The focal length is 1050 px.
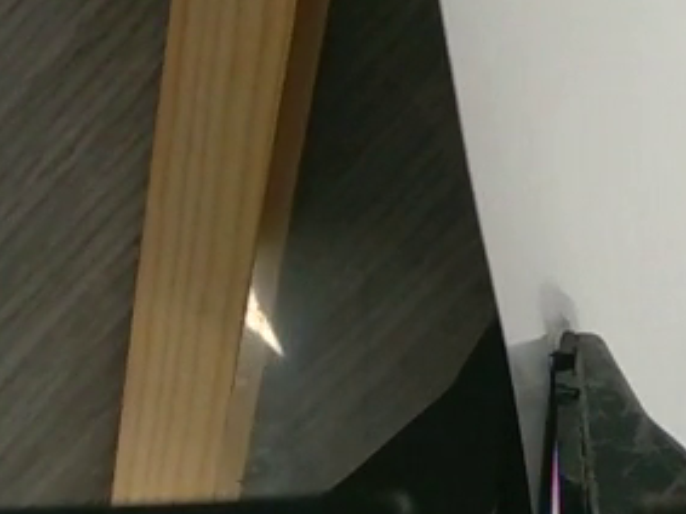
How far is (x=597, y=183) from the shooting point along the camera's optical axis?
178mm

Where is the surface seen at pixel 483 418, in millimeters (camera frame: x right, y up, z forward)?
(14, -16, 102)

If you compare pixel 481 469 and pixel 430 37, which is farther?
pixel 430 37

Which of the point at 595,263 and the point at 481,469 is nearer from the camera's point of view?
the point at 481,469

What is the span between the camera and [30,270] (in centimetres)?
17.2

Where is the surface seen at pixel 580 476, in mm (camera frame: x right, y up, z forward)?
(20, -19, 87)

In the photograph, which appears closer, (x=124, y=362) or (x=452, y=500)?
(x=452, y=500)

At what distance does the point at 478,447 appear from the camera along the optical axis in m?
0.09

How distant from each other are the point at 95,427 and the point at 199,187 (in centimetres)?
5.1

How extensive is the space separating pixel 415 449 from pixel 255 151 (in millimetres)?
70

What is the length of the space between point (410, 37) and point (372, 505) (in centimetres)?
13.0

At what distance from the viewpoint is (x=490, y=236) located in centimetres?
17.9

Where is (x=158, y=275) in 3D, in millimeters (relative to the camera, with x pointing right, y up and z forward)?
(-26, -3, 165)

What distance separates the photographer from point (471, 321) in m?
0.19

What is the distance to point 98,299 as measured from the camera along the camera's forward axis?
0.17 metres

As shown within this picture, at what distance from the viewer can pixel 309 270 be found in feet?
0.58

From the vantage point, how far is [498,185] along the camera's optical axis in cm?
17.5

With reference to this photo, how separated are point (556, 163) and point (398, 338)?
41 mm

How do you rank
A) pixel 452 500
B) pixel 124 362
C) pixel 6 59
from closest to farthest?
pixel 452 500 < pixel 6 59 < pixel 124 362

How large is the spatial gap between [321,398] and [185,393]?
0.03 metres

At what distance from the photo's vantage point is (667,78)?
17.1cm

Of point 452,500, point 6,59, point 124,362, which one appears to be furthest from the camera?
point 124,362

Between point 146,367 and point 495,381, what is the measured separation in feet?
0.24
